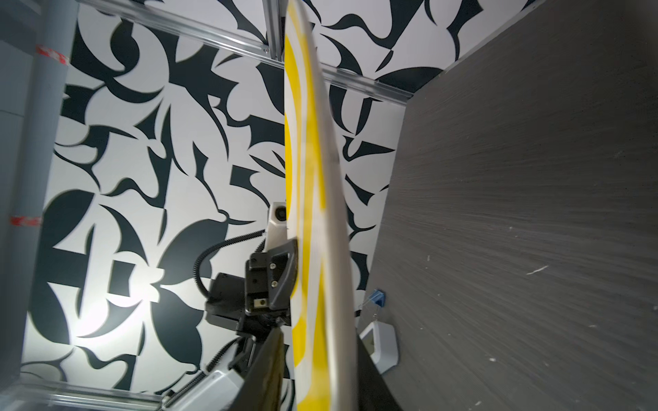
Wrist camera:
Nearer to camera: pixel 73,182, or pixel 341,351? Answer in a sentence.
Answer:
Between pixel 341,351 and pixel 73,182, the nearer to the camera turns out to be pixel 341,351.
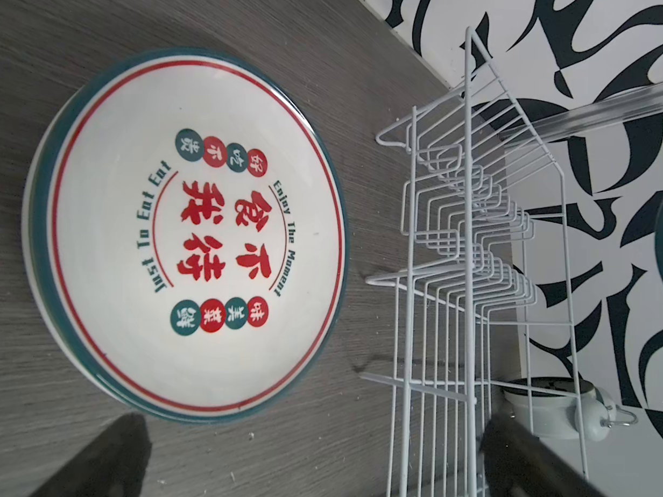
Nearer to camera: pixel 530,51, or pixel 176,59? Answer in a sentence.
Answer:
Between pixel 176,59 and pixel 530,51, the nearer to the camera turns out to be pixel 176,59.
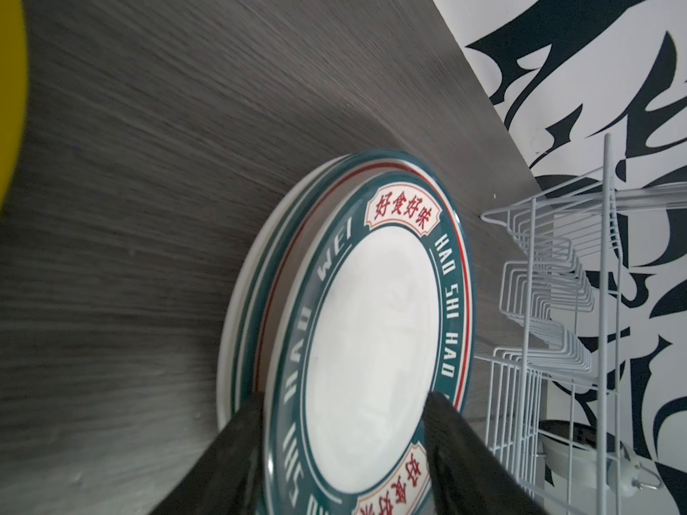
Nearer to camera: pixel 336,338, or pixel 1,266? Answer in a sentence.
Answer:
Between pixel 1,266 and pixel 336,338, the nearer to the camera turns out to be pixel 1,266.
